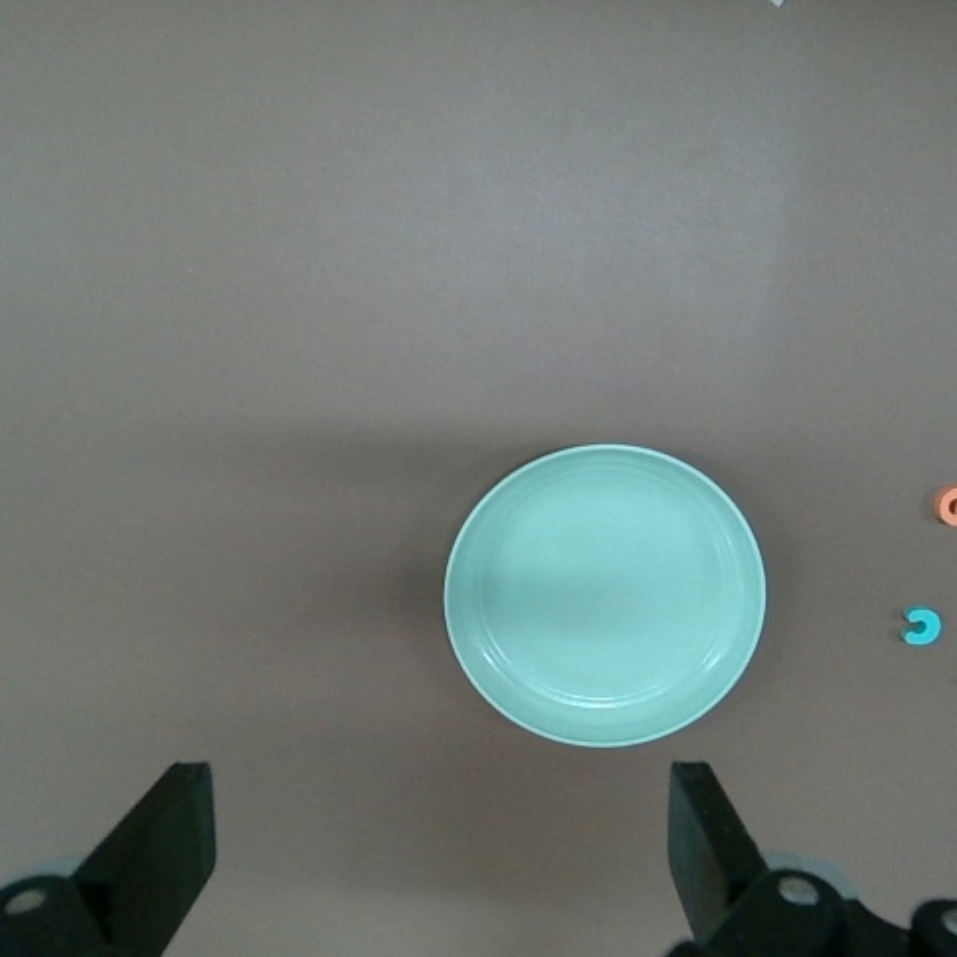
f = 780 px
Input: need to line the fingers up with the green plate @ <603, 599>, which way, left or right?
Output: Right
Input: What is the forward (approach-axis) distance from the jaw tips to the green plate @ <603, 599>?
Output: Approximately 13.1 inches
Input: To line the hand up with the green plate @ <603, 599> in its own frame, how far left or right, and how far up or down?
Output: Right 3.2 inches; down 1.5 inches
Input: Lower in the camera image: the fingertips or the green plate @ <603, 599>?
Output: The fingertips
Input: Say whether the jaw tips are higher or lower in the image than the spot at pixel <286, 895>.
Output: Higher
